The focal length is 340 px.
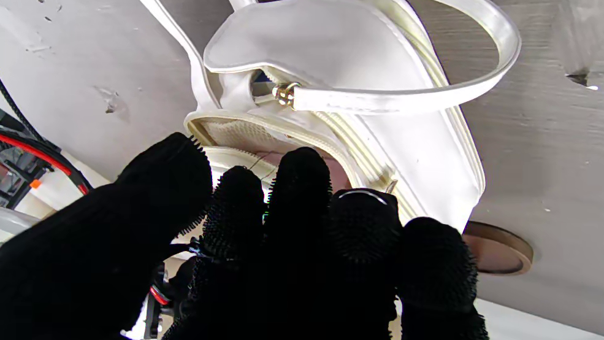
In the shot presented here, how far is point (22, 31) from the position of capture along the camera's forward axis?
36.7 cm

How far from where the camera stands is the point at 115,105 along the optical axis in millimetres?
465

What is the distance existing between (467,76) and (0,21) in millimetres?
503

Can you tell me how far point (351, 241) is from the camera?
0.297ft

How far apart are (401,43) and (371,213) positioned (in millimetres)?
123

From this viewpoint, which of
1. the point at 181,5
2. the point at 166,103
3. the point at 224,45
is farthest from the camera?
the point at 166,103

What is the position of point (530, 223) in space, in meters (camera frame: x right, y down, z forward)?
(0.208, 0.049, 0.334)

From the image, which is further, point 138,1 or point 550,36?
point 138,1

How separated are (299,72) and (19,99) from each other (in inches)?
30.00

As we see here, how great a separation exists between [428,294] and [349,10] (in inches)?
5.63

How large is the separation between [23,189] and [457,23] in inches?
44.53

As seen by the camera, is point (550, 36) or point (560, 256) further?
point (560, 256)

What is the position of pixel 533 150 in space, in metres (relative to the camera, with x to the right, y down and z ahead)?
(0.157, -0.013, 0.252)

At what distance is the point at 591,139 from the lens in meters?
0.227

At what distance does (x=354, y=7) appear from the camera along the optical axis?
178mm

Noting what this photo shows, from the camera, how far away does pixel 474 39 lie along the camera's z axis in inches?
7.66

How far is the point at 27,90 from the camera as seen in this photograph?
56.5 cm

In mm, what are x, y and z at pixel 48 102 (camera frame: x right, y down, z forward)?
(-482, -129, 583)

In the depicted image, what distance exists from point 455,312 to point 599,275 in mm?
392

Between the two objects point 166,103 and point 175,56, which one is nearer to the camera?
point 175,56

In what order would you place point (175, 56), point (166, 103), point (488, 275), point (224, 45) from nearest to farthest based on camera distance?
1. point (224, 45)
2. point (175, 56)
3. point (166, 103)
4. point (488, 275)

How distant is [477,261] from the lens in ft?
1.437

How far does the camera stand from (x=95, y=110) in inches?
20.27
